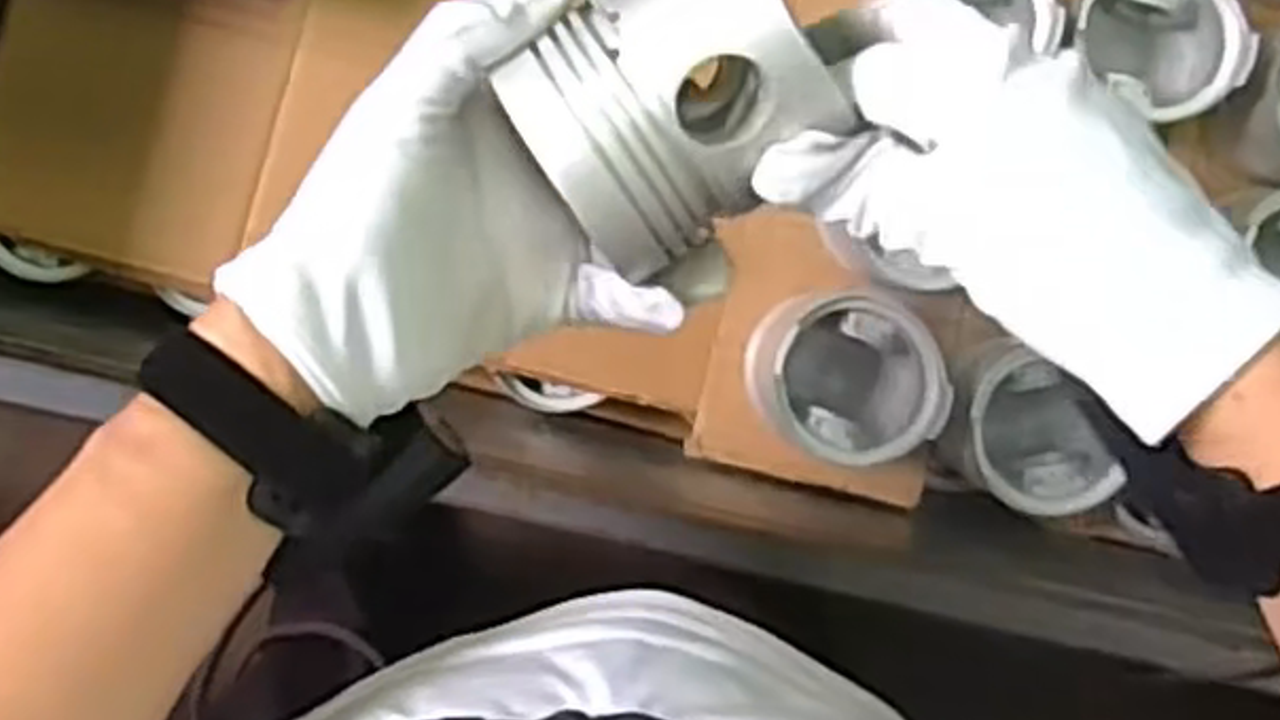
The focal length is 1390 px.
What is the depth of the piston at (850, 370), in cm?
72.6
